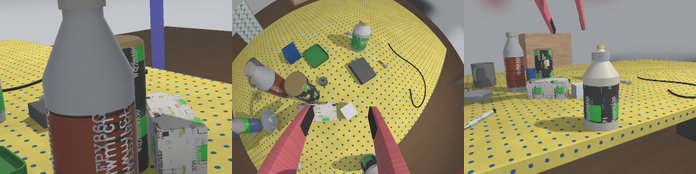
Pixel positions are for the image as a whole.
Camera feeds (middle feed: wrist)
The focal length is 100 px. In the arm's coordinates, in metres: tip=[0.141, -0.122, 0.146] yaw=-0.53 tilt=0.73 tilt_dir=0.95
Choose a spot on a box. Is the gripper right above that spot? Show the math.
Box: pixel (323, 111)
Where the gripper would land if lowered vertically: (340, 112)
Error right in the image ≈ -0.045 m
Error up in the image ≈ 0.001 m
Image right, in the arm's axes = (cos(yaw), sin(yaw)) = (cos(-0.53), sin(-0.53)) = (0.863, -0.506)
Image up, in the arm's axes = (-sin(yaw), cos(yaw)) = (0.506, 0.863)
Move = error right · image right + error up · image up = -0.045 · (0.863, -0.506) + 0.001 · (0.506, 0.863) = (-0.038, 0.024) m
New position = tip + move = (0.141, -0.122) + (-0.038, 0.024) = (0.103, -0.098) m
Length of the move = √((-0.038)² + 0.024²) = 0.045 m
Lined up (within 0.02 m)? 0.045 ≥ 0.02, so no
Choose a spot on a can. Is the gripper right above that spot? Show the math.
Can: pixel (301, 88)
Where the gripper would land if lowered vertically: (340, 112)
Error right in the image ≈ -0.074 m
Error up in the image ≈ 0.040 m
Image right, in the arm's axes = (cos(yaw), sin(yaw)) = (cos(-0.53), sin(-0.53)) = (0.863, -0.506)
Image up, in the arm's axes = (-sin(yaw), cos(yaw)) = (0.506, 0.863)
Move = error right · image right + error up · image up = -0.074 · (0.863, -0.506) + 0.040 · (0.506, 0.863) = (-0.044, 0.072) m
New position = tip + move = (0.141, -0.122) + (-0.044, 0.072) = (0.097, -0.050) m
Length of the move = √((-0.044)² + 0.072²) = 0.084 m
Lined up (within 0.02 m)? 0.084 ≥ 0.02, so no
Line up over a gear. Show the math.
Gear: pixel (322, 79)
Where the gripper would land if lowered vertically: (340, 112)
Error right in the image ≈ -0.060 m
Error up in the image ≈ 0.103 m
Image right, in the arm's axes = (cos(yaw), sin(yaw)) = (cos(-0.53), sin(-0.53)) = (0.863, -0.506)
Image up, in the arm's axes = (-sin(yaw), cos(yaw)) = (0.506, 0.863)
Move = error right · image right + error up · image up = -0.060 · (0.863, -0.506) + 0.103 · (0.506, 0.863) = (0.000, 0.119) m
New position = tip + move = (0.141, -0.122) + (0.000, 0.119) = (0.141, -0.003) m
Length of the move = √(0.000² + 0.119²) = 0.119 m
Lined up already (within 0.02 m)? 0.119 ≥ 0.02, so no
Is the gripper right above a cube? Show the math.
Cube: pixel (349, 111)
Where the gripper would land if lowered vertically: (340, 112)
Error right in the image ≈ 0.023 m
Error up in the image ≈ 0.005 m
Image right, in the arm's axes = (cos(yaw), sin(yaw)) = (cos(-0.53), sin(-0.53)) = (0.863, -0.506)
Image up, in the arm's axes = (-sin(yaw), cos(yaw)) = (0.506, 0.863)
Move = error right · image right + error up · image up = 0.023 · (0.863, -0.506) + 0.005 · (0.506, 0.863) = (0.022, -0.007) m
New position = tip + move = (0.141, -0.122) + (0.022, -0.007) = (0.163, -0.129) m
Length of the move = √(0.022² + (-0.007)²) = 0.023 m
Lined up (within 0.02 m)? 0.023 ≥ 0.02, so no
